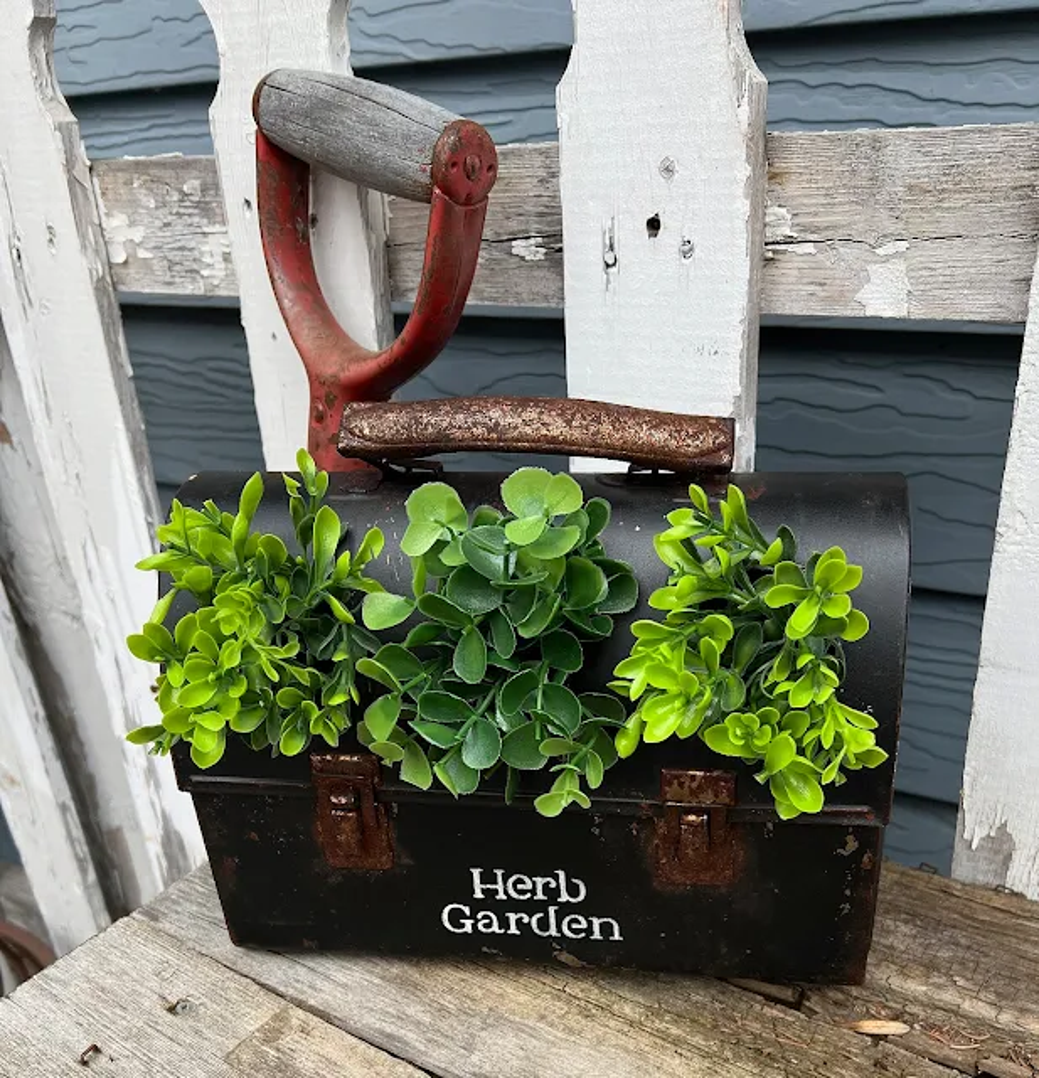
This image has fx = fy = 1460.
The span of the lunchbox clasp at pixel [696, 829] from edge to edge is 28 millimeters.
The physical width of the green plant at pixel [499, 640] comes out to 107 millimeters.
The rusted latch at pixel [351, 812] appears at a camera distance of 525 millimeters.
